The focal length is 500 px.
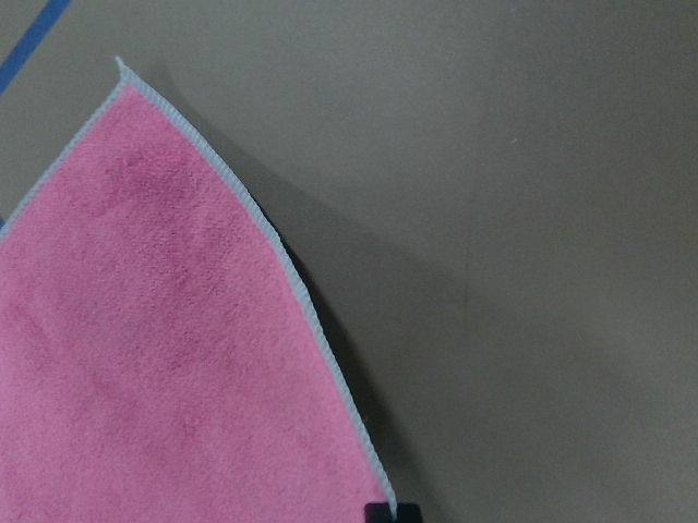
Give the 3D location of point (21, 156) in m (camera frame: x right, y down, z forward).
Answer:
(-0.166, -0.052, 0.253)

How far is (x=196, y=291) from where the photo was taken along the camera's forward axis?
0.230 meters

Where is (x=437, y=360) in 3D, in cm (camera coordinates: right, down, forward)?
(3.7, 4.2, 21.2)

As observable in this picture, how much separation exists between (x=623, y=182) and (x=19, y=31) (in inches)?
11.35

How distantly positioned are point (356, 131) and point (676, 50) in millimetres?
124

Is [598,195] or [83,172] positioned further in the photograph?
[83,172]

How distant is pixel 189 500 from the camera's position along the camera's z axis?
0.236 metres

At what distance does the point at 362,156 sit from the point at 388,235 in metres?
0.036

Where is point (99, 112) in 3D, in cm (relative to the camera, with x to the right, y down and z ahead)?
(-11.9, -7.0, 23.9)

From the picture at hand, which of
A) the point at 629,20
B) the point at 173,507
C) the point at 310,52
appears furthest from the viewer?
the point at 173,507

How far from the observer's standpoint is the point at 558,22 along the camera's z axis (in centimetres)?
19.3

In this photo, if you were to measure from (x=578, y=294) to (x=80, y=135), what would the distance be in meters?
0.236

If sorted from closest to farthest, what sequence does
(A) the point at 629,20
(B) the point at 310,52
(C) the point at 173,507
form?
(A) the point at 629,20, (B) the point at 310,52, (C) the point at 173,507

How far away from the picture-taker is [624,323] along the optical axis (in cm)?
19.5

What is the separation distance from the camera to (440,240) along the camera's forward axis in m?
0.209

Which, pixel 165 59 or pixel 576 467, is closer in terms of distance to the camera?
pixel 576 467

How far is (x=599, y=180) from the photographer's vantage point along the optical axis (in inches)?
7.62

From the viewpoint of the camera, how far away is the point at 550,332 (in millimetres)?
201

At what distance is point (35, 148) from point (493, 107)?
22.0 cm

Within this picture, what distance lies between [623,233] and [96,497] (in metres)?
0.271

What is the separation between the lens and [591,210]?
7.67 inches

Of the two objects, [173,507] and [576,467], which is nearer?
[576,467]

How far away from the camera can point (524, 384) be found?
205 mm
